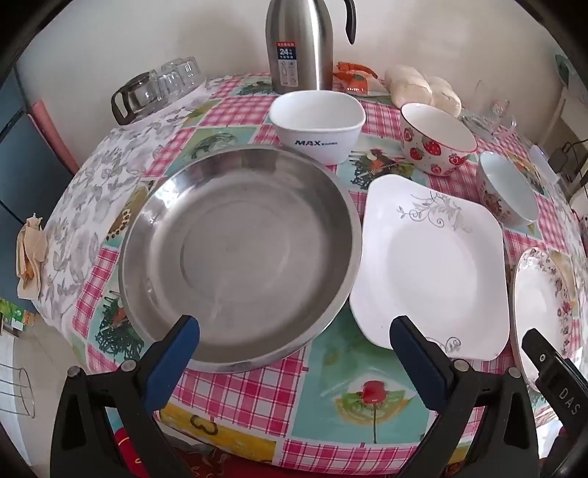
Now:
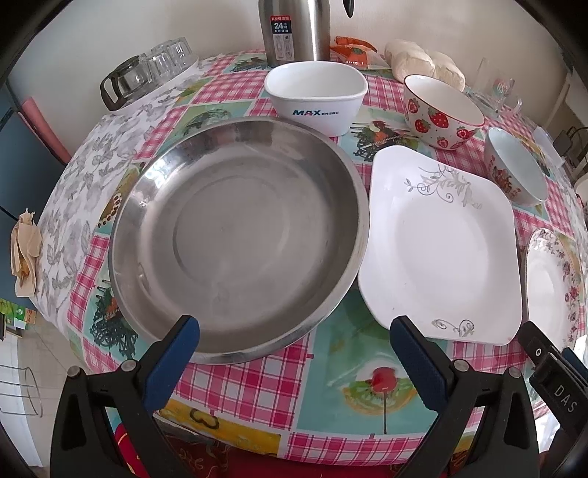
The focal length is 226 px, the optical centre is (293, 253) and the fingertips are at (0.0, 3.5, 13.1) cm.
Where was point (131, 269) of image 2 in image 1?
[139, 281]
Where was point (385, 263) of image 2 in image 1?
[376, 284]
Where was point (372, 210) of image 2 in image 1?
[365, 236]
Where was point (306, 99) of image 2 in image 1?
[307, 130]
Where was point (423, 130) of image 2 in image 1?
[417, 157]
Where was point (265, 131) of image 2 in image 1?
[269, 159]
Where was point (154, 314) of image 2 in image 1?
[161, 325]
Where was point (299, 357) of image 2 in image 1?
[295, 369]
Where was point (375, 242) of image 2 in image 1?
[367, 265]
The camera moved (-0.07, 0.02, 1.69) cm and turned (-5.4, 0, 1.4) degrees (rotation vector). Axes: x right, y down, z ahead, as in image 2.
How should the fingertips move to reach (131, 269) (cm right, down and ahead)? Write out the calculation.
Same point in image 1: (139, 281)
Lens distortion: too large to triangulate
Estimated depth ≈ 17.2 cm
Right of the camera ≈ -15.2 cm
Down from the camera ≈ 1.5 cm
Offset = (right, down, depth) − fingertips = (-15.2, 1.5, 17.2) − (0.0, 3.5, 13.1) = (-15.2, -2.0, 4.1) cm
Between the fingers? no
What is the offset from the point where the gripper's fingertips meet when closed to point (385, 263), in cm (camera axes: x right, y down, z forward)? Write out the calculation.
Same point in image 1: (376, 284)
Lens distortion: small
Corrected for the turn = (376, 284) rotated by (5.4, 0, -1.4) degrees = (376, 261)
Shift in x = 376 − 385 = -9 px, too small to triangulate
Estimated depth ≈ 15.8 cm
Right of the camera ≈ 6.8 cm
Down from the camera ≈ 0.8 cm
Offset = (right, down, depth) − fingertips = (6.8, 0.8, 15.8) − (0.0, 3.5, 13.1) = (6.8, -2.7, 2.7) cm
Between the fingers? no
